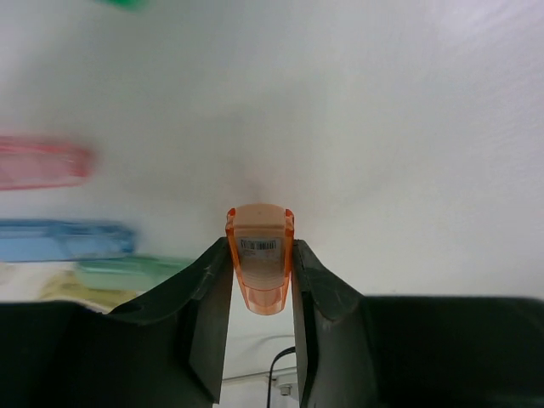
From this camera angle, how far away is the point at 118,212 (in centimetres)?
17.5

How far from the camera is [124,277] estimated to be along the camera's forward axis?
19.6 cm

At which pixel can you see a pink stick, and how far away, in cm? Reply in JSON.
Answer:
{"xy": [42, 162], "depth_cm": 15.1}

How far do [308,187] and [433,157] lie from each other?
0.187ft

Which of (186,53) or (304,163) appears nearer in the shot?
(186,53)

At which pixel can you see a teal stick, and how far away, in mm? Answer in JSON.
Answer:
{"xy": [128, 272], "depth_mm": 194}

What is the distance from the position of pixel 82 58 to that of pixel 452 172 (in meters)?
0.159

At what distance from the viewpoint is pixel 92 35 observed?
0.372 ft

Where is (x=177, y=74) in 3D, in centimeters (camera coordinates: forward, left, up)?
(12.2, 3.6, 5.0)

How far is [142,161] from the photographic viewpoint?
0.495ft

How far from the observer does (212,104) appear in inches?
5.15

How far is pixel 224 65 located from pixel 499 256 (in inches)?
7.16

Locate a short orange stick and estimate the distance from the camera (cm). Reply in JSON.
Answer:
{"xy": [259, 239], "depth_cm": 12.0}

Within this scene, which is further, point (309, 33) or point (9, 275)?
point (9, 275)

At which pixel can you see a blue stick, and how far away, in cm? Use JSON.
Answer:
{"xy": [64, 240], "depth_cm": 17.7}

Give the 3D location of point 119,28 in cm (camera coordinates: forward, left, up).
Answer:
(11.2, 5.3, 6.1)

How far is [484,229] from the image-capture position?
175mm

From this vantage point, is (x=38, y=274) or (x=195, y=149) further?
(x=38, y=274)

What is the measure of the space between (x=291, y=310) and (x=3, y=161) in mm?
188

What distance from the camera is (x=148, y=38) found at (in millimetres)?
114

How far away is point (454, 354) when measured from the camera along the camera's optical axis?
0.103 ft
